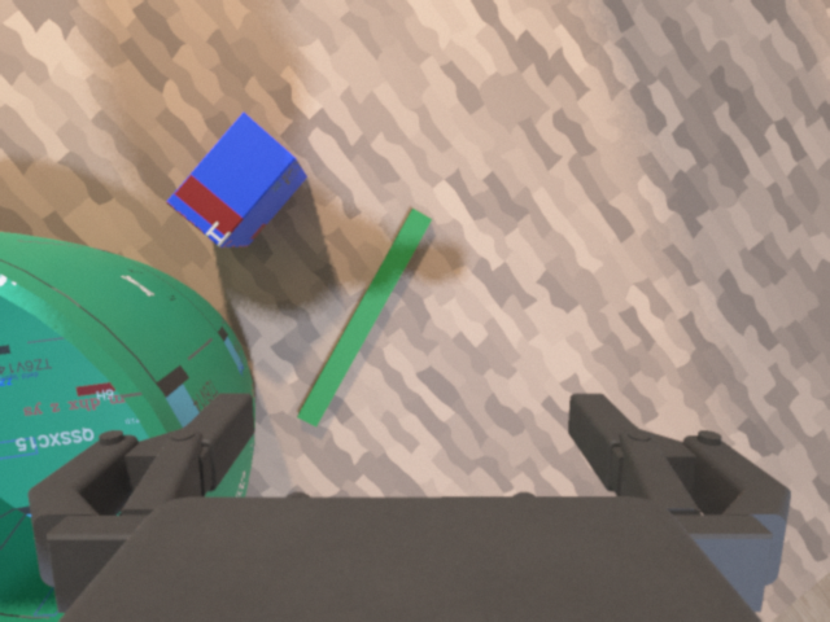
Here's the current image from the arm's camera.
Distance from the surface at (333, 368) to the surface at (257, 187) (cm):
11.0 cm
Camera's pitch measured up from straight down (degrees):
10°
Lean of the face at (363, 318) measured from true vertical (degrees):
89°
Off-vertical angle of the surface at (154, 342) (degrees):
1°
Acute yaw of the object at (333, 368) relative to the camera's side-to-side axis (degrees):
61°
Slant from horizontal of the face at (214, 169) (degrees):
0°
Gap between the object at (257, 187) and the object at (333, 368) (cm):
5.6 cm
